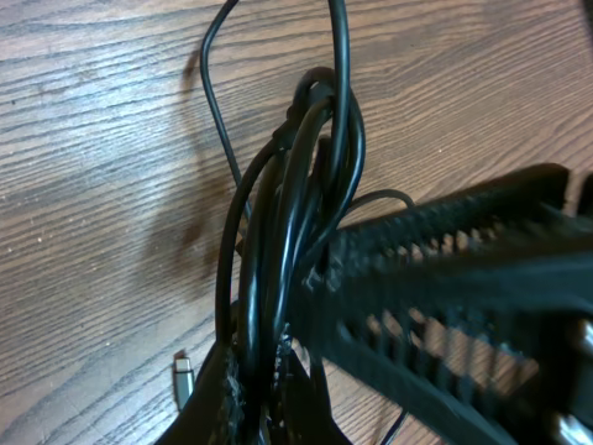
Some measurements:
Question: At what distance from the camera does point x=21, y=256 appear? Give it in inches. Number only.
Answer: 7.2

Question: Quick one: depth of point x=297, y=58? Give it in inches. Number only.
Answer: 9.7

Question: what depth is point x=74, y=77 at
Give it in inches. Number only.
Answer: 7.4

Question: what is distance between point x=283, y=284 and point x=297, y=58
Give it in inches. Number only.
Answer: 7.5

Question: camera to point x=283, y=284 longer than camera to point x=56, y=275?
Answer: No

